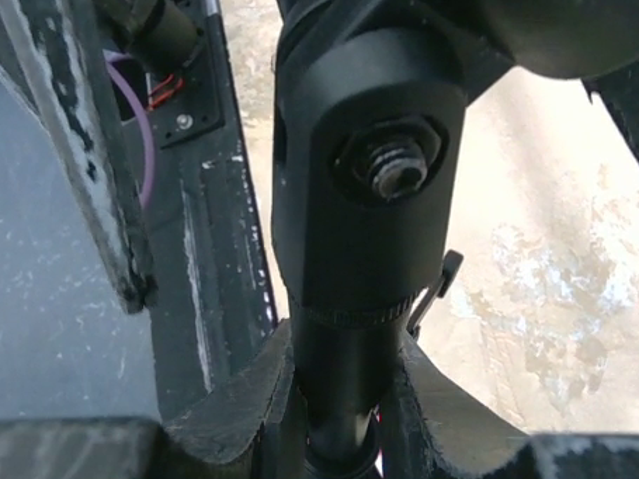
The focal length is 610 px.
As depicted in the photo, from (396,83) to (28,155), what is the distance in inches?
26.66

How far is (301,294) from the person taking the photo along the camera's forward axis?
3.45 inches

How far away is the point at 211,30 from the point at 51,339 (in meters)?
0.33

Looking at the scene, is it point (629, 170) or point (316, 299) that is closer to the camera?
point (316, 299)

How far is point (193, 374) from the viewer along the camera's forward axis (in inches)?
19.41

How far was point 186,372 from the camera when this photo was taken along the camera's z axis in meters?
0.50

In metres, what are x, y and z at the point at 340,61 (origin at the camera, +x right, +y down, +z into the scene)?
(0.002, -0.018, 0.061)

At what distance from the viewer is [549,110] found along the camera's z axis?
1.432 ft

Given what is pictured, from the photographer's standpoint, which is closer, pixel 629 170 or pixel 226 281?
pixel 629 170

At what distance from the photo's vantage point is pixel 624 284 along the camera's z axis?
383mm

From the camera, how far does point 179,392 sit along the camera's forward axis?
49.4cm

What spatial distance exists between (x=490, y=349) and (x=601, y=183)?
0.14 metres

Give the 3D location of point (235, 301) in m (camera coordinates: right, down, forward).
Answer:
(-0.067, 0.050, 0.500)

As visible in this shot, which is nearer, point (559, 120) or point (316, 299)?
point (316, 299)

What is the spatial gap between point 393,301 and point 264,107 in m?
0.48

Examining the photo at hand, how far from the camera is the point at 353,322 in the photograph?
0.09m

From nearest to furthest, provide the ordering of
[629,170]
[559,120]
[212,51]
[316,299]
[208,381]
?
[316,299] → [629,170] → [559,120] → [208,381] → [212,51]

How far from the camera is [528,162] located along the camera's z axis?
0.43 meters

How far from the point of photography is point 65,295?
576 millimetres

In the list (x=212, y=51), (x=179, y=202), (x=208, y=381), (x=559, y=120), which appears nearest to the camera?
(x=559, y=120)

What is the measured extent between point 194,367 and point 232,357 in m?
0.03

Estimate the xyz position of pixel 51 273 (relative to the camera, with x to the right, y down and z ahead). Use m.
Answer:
(-0.254, 0.032, 0.592)

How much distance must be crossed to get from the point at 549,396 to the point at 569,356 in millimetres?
29
